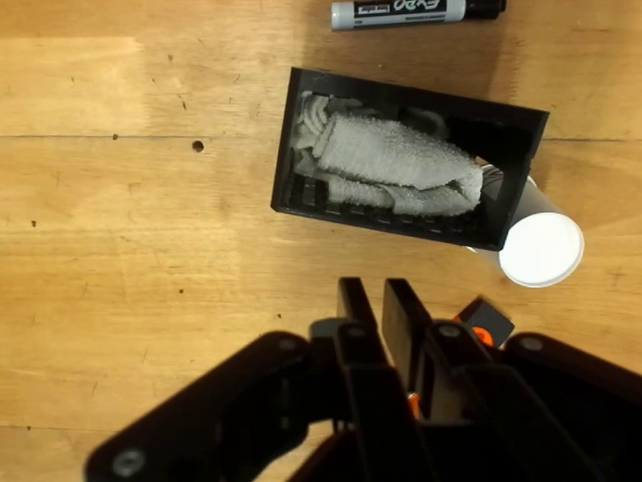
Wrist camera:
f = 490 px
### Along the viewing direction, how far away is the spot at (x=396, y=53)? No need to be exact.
Somewhere near 15 inches.

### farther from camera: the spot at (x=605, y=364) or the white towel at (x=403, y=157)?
It's the white towel at (x=403, y=157).

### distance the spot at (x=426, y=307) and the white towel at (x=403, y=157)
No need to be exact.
That's roughly 7 inches.

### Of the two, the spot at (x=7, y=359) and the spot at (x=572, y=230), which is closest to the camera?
Closer: the spot at (x=572, y=230)

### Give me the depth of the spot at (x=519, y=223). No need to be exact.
13 inches or so.

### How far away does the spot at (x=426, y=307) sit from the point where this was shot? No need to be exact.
It's 17 inches away.

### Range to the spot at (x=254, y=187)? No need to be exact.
I'd estimate 16 inches.

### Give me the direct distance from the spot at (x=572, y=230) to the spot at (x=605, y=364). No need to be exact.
Around 9 inches, point to point.

